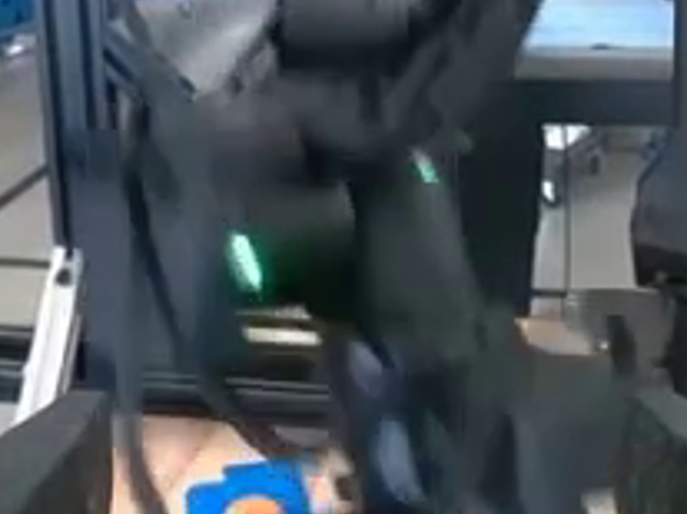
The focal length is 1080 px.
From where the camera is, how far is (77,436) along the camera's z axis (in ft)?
0.30

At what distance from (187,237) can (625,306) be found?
0.48 metres

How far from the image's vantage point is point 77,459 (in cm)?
9.0

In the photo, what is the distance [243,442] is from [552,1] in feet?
2.69

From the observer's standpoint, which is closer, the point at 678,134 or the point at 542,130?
the point at 678,134

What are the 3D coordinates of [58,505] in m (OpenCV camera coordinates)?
(-0.023, 0.020, 0.085)

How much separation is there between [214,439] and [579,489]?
355 millimetres

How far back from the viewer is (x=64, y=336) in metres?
0.61

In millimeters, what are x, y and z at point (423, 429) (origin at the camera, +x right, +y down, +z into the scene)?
(23, 52, 326)

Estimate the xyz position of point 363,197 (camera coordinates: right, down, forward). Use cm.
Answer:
(0.5, -1.8, 31.9)

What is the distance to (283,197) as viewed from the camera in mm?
307

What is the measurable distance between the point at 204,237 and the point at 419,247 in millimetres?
70

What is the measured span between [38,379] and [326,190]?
13.40 inches

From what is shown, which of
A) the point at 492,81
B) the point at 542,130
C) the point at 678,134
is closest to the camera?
the point at 492,81

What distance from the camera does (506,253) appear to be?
1050 millimetres

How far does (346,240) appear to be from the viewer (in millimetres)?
319

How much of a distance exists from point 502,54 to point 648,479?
252 mm

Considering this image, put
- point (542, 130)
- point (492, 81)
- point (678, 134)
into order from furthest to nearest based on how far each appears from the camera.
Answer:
point (542, 130), point (678, 134), point (492, 81)

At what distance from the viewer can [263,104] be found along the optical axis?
0.31 metres

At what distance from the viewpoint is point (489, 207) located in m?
1.03

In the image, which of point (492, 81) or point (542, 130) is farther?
point (542, 130)

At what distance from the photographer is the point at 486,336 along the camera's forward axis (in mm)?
335
